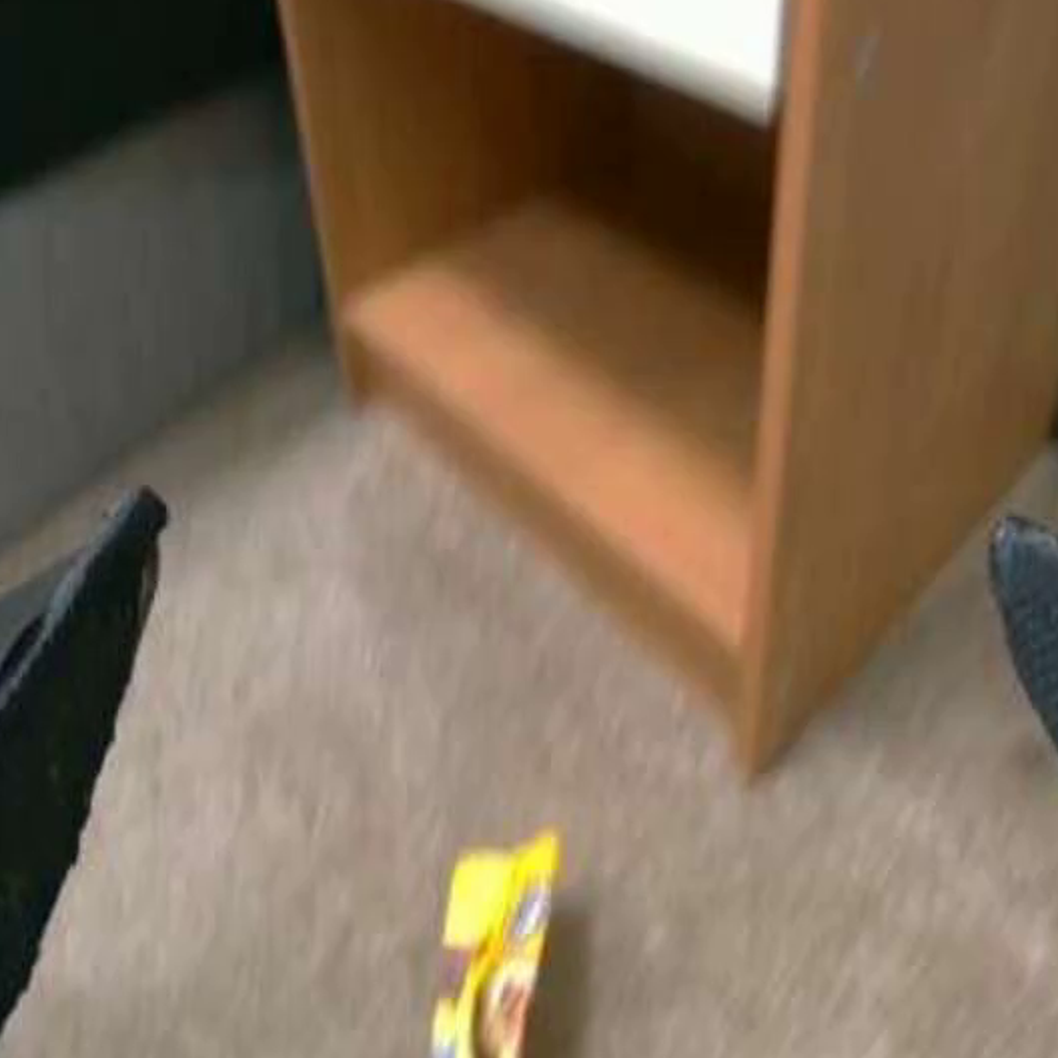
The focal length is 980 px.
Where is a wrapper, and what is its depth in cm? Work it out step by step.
Pixel: (495, 1006)
Edge pixels: (438, 1000), (529, 1012)
Span in pixels = √((529 − 438)² + (1012 − 1000)²) = 92 px
Physical span ≈ 3.8 cm
Distance = focal length × physical span / span in pixels = 980 × 3.8 / 92 = 40.5 cm
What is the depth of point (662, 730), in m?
0.50
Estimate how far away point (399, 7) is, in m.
0.61
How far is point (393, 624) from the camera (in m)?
0.56
